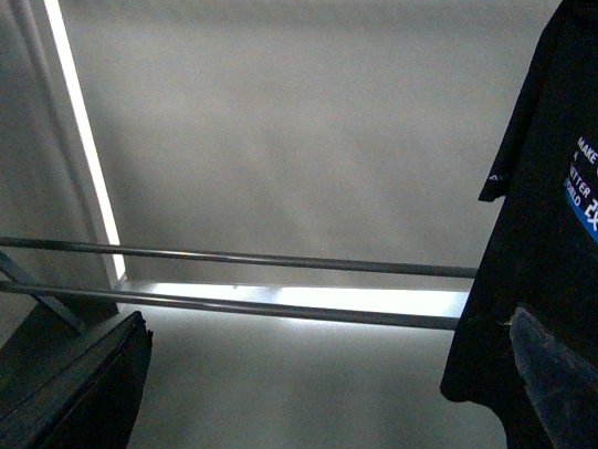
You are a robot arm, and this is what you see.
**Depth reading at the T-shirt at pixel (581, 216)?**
approximately 58.3 centimetres

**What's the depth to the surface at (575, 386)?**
approximately 8.2 centimetres

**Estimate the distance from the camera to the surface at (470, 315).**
approximately 80.2 centimetres

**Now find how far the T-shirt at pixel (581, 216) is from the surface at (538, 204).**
approximately 7.9 centimetres

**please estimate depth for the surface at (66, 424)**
approximately 6.8 centimetres

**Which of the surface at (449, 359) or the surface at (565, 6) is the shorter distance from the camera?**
the surface at (565, 6)

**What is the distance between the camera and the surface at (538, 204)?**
approximately 65.8 centimetres

